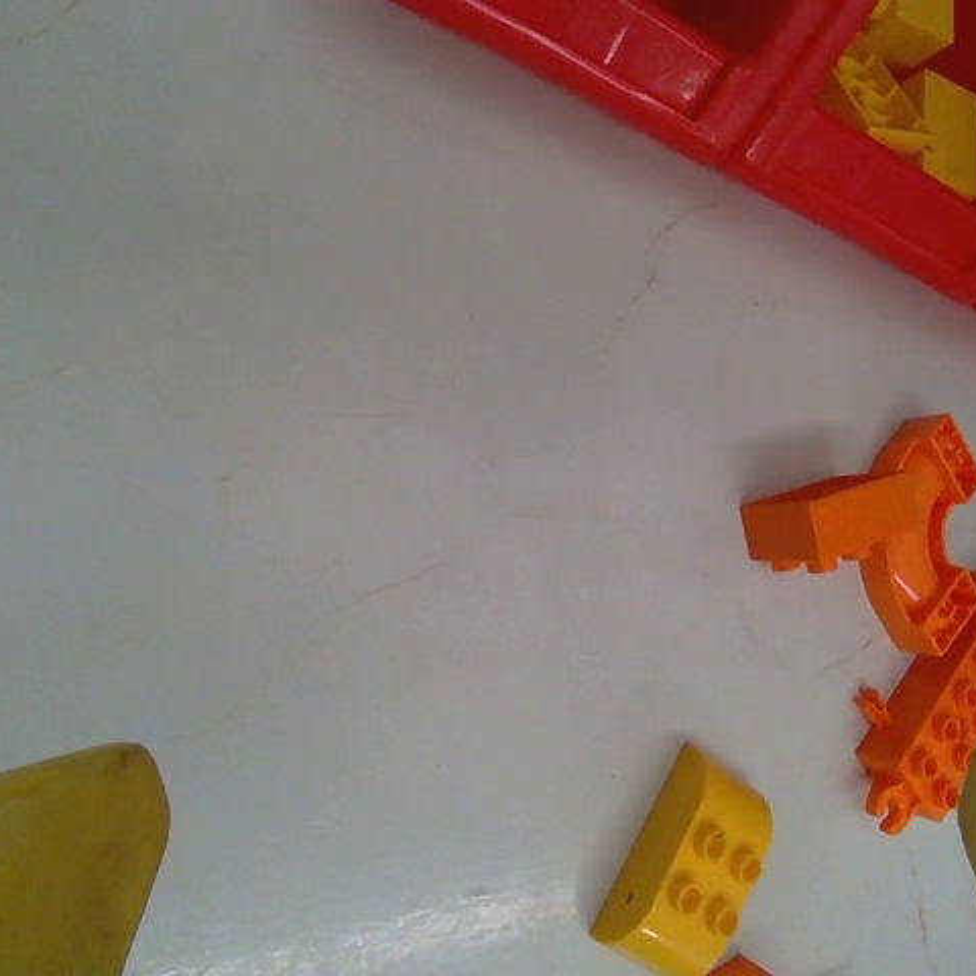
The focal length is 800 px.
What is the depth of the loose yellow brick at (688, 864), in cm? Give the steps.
Physical size ≈ 3.7 cm
Endpoints: (637, 839), (749, 896)
Size in pixels = √((749 - 637)² + (896 - 839)²) = 126 px
Distance from the camera = focal length × physical size / size in pixels = 800 × 3.7 / 126 = 23.5 cm
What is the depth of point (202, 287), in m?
0.194
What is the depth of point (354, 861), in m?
0.203
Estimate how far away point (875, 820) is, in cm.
29.0
